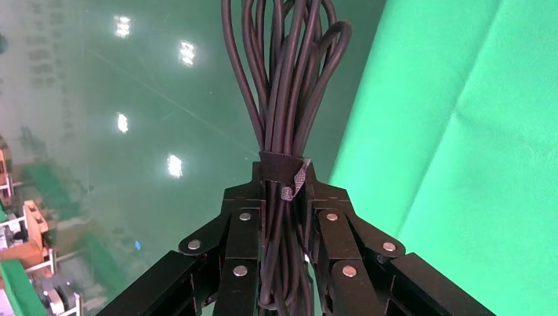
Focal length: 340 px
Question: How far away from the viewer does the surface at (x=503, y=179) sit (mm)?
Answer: 369 mm

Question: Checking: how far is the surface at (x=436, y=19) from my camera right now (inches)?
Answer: 14.8 in

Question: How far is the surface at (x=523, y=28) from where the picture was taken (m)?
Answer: 0.332 m

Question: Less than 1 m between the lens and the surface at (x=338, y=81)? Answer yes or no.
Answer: Yes

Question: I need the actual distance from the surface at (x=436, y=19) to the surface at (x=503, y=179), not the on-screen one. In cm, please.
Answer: 18.6 cm

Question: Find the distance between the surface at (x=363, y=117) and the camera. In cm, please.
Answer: 45.5 cm

